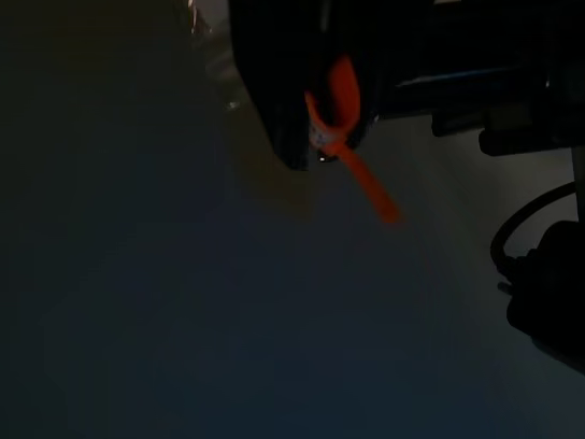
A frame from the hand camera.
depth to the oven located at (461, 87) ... No oven visible.
orange tag (x, y) ... (344, 130)
